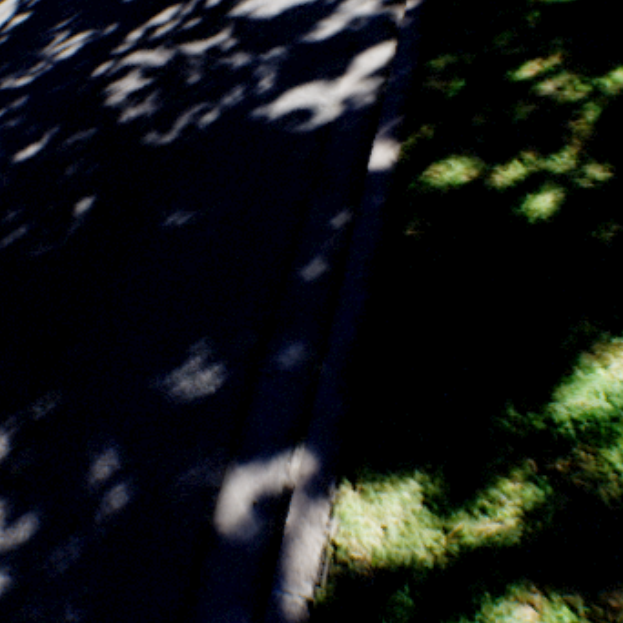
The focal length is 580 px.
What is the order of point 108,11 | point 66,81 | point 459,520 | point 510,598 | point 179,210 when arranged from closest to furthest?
point 510,598 < point 459,520 < point 179,210 < point 66,81 < point 108,11

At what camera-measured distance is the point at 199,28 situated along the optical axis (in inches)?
189

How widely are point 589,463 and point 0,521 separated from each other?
246 centimetres

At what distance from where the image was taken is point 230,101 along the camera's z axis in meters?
4.07

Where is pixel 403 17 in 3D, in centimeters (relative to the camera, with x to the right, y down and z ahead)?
(63, -207, 390)

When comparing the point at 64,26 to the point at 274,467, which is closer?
the point at 274,467

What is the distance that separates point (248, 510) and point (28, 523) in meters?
1.04

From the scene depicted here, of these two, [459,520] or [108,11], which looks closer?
[459,520]

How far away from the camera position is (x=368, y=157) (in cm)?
340

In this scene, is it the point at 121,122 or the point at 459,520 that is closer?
the point at 459,520

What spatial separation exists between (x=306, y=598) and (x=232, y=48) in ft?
13.0

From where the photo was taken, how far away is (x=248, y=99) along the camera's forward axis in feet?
13.2

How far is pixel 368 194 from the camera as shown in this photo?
3078 millimetres

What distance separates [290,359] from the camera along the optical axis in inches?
110

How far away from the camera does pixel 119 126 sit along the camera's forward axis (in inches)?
168

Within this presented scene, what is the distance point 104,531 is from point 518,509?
5.44ft

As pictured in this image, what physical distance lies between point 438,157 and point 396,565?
6.48 feet

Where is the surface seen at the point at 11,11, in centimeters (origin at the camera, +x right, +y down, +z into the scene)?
(-354, -354, 621)

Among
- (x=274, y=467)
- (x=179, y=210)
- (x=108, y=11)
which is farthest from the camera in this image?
(x=108, y=11)

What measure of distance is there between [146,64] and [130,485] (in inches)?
141

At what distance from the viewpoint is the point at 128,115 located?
4314 mm

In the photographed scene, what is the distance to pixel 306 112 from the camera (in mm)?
3782

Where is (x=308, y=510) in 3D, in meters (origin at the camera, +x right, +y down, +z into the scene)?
(-0.02, 0.72, 2.29)
